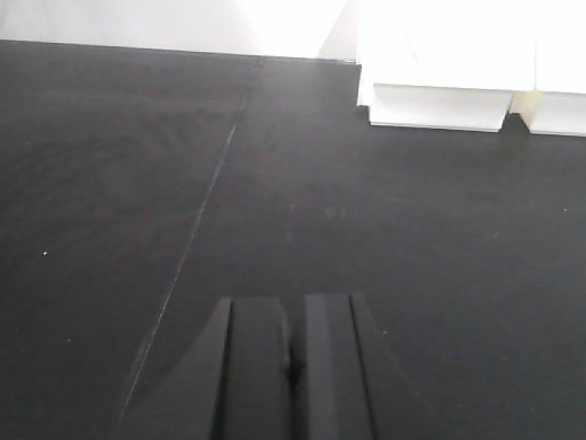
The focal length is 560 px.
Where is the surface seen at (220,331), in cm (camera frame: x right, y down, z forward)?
(-1.3, 2.0, 9.9)

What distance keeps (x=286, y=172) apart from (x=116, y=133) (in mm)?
180

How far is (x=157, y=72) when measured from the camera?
678 mm

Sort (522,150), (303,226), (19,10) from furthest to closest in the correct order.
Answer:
(19,10)
(522,150)
(303,226)

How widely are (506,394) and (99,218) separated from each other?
0.30 m

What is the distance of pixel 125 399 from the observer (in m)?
0.29

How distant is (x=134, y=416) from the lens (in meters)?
0.08

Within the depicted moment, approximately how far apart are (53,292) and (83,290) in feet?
0.06

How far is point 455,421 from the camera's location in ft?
0.93

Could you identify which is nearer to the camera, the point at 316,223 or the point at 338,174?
the point at 316,223

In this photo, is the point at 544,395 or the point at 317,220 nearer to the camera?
the point at 544,395

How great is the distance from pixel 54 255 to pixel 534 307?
1.037ft

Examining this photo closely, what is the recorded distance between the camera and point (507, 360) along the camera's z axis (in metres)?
0.32

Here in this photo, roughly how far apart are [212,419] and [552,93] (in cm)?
52.6

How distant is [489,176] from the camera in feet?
1.59

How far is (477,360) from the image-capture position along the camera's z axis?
1.033ft

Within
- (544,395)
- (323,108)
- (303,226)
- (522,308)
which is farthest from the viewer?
(323,108)

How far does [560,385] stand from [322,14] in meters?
0.55

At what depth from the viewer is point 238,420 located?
0.264 feet

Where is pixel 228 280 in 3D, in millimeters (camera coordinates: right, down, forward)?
(-42, 40, 365)

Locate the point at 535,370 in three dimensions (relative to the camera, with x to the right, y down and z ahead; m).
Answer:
(0.133, 0.082, 0.311)

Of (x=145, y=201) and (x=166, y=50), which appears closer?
(x=145, y=201)

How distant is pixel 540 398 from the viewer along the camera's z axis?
0.29m
